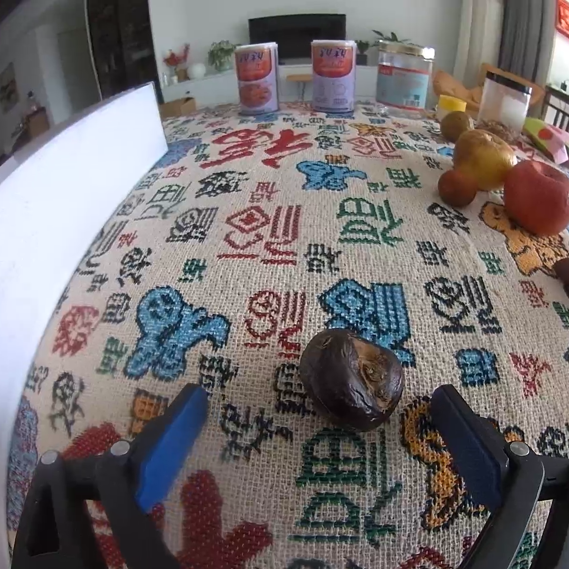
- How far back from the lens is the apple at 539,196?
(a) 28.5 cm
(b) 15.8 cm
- b
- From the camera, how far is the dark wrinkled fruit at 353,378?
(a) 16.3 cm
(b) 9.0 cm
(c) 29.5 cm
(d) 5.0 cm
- b
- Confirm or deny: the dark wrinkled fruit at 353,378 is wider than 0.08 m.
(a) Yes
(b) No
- b
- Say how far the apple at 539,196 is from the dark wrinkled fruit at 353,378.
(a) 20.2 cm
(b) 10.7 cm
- a
